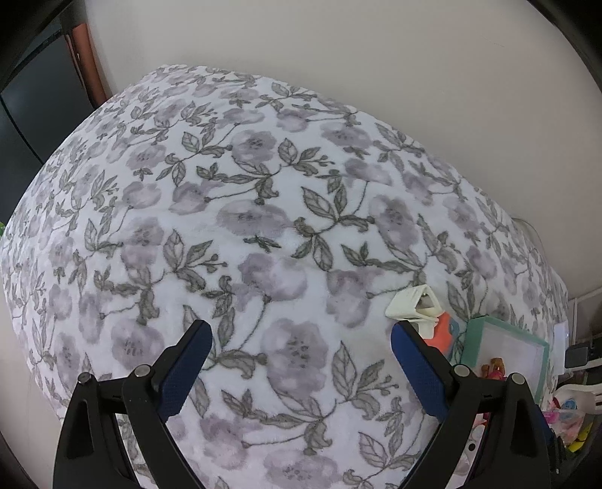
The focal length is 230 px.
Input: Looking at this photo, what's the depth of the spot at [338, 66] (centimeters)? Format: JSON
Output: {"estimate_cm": 30.4}
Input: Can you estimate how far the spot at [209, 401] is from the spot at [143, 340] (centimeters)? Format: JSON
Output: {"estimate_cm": 9.1}
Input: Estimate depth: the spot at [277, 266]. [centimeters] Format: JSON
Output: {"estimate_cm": 22.9}
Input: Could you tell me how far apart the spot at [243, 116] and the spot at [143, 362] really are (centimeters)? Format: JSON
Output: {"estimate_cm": 36.4}
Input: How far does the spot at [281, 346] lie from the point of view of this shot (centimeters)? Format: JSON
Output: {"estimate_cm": 20.4}
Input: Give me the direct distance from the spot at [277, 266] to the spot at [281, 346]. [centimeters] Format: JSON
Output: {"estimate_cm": 7.8}
